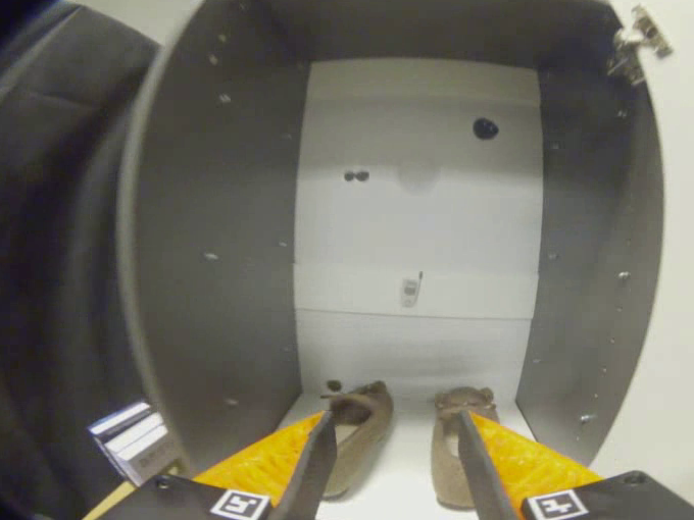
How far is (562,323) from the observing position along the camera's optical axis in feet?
1.005

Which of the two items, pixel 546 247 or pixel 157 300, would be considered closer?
pixel 157 300

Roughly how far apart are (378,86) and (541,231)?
33.9 centimetres

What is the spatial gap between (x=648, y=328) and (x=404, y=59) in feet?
1.666

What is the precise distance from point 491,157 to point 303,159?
261 mm

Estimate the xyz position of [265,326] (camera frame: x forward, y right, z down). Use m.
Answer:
(0.382, -0.098, 0.088)

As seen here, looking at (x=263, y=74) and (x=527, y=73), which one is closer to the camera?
(x=263, y=74)

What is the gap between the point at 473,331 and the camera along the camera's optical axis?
426mm

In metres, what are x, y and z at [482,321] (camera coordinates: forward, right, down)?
(0.421, 0.183, 0.096)

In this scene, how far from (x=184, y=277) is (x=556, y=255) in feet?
1.277

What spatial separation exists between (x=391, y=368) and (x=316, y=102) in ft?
1.525

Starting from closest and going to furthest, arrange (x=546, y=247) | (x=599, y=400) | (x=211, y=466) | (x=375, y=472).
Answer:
(x=599, y=400) < (x=211, y=466) < (x=375, y=472) < (x=546, y=247)

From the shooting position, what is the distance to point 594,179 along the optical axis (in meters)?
0.247

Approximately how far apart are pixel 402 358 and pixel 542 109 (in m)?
0.466

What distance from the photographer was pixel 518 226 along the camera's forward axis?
1.319ft

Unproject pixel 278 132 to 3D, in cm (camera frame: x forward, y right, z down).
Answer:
(38.4, -9.1, -18.1)

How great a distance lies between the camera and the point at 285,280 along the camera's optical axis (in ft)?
1.439

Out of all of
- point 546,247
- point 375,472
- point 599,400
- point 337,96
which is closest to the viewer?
point 599,400

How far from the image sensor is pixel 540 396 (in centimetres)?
33.3

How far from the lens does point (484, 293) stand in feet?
1.370

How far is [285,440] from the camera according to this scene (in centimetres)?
11.2

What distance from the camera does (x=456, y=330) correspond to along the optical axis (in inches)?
16.94
